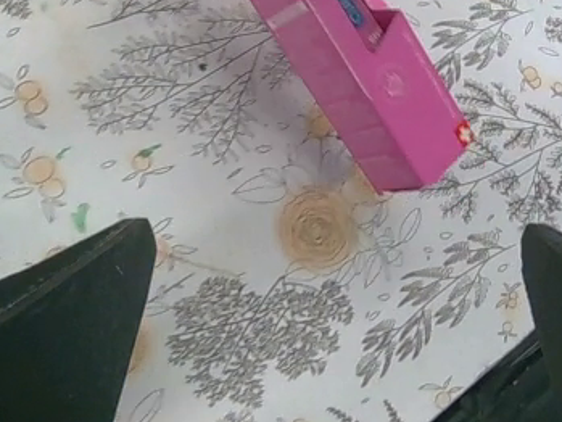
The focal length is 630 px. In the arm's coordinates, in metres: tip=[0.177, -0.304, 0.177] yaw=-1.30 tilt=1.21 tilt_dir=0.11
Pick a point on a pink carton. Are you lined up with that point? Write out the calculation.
Pink carton: pixel (351, 47)
Going straight down, the gripper lands at: (209, 293)
Error right in the image ≈ 0.028 m
Error up in the image ≈ 0.082 m
Image right, in the arm's axes = (cos(yaw), sin(yaw)) = (cos(-1.30), sin(-1.30)) = (0.267, -0.964)
Image up, in the arm's axes = (-sin(yaw), cos(yaw)) = (0.964, 0.267)
Move = error right * image right + error up * image up = 0.028 * (0.267, -0.964) + 0.082 * (0.964, 0.267) = (0.087, -0.005) m
Goal = tip + move = (0.177, -0.304) + (0.087, -0.005) = (0.264, -0.309) m
Length of the move = sqrt(0.087^2 + (-0.005)^2) = 0.087 m
Lined up (within 0.02 m)? 0.087 >= 0.02, so no
